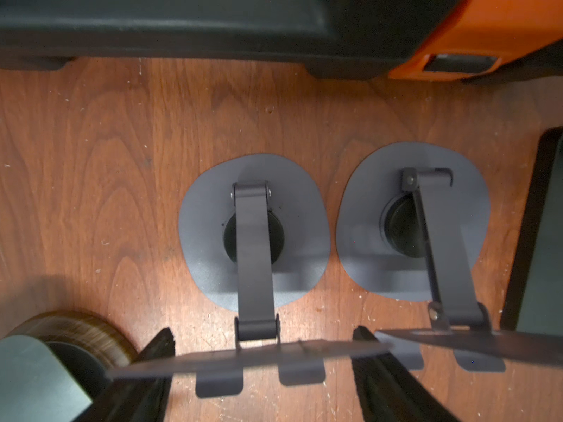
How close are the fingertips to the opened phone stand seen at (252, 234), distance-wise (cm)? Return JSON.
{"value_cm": 4.2}
